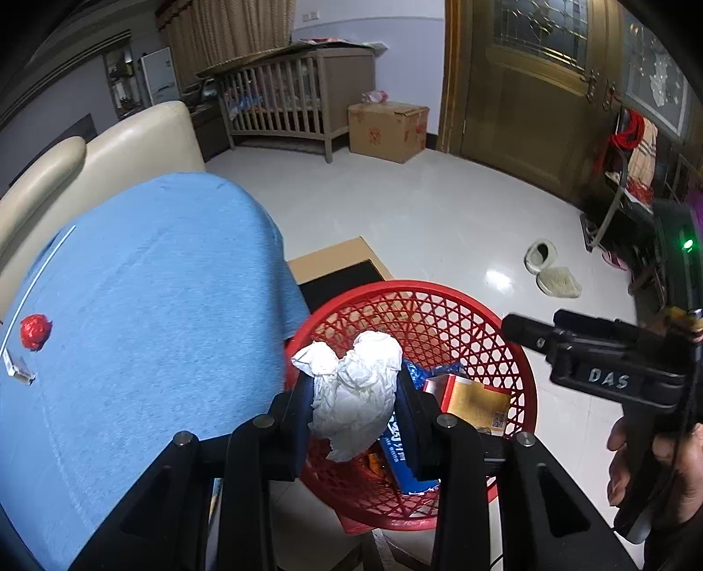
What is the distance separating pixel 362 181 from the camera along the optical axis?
1551mm

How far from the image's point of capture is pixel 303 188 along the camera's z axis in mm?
1532

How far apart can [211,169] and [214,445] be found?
252.9cm

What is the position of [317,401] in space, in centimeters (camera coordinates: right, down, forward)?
(-1.3, 4.0, 10.1)

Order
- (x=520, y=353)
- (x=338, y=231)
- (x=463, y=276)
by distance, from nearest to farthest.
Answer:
1. (x=520, y=353)
2. (x=463, y=276)
3. (x=338, y=231)

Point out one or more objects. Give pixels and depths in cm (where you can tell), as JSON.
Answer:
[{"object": "red foil ball", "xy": [35, 332]}, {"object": "cardboard carton", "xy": [387, 130], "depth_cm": 154.8}, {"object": "crumpled white paper ball", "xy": [356, 391], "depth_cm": 9.8}, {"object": "small silver packet", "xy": [18, 367]}, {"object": "blue cloth", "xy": [154, 308], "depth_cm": 22.1}, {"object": "wooden door", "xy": [527, 88]}]

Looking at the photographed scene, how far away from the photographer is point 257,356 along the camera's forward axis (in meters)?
0.19

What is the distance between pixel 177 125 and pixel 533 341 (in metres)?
0.97

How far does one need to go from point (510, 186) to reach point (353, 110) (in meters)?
1.22

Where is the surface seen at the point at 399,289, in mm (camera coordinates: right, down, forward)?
(53, -12, 289)

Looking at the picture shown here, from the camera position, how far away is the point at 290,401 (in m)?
0.09

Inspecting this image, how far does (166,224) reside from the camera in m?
0.32

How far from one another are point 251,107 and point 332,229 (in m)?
1.53

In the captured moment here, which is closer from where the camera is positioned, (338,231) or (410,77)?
(338,231)

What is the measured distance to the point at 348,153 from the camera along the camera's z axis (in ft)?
6.07

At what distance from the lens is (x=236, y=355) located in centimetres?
18.9

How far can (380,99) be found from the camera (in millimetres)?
1623
